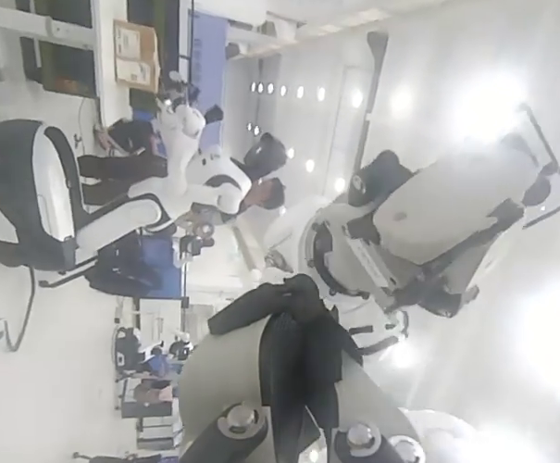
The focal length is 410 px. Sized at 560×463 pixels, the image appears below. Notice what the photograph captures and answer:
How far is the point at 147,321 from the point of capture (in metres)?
5.646

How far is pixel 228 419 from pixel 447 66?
6232 mm

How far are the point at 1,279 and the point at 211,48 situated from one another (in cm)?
512.7

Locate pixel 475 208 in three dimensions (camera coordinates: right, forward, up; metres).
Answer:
(0.070, 0.147, 0.006)

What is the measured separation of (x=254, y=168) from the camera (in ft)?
7.641

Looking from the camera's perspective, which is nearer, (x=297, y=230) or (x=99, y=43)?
(x=297, y=230)

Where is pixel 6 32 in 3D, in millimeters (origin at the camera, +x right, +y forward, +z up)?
(-1395, 2574, 954)

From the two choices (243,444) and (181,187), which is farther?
(181,187)

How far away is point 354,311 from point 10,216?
2178 millimetres

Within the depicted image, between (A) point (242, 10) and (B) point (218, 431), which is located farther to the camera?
(A) point (242, 10)

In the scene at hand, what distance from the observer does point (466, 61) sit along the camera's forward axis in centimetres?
536.1

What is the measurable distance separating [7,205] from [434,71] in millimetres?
5257

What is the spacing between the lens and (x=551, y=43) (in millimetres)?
4474

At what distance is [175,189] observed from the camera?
2.250 meters

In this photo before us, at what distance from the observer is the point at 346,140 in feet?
22.999

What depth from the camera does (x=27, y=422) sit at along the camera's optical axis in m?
2.448

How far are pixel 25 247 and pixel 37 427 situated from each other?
1.305 metres

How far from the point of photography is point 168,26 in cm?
308.7

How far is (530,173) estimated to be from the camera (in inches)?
6.01

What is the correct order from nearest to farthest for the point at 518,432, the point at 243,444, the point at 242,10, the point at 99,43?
the point at 243,444 → the point at 99,43 → the point at 518,432 → the point at 242,10

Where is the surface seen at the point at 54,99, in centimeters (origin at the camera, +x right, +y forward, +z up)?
(-155.7, 333.4, 83.8)

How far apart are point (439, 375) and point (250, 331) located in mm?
5534

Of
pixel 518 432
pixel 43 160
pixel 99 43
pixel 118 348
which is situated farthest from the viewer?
pixel 118 348
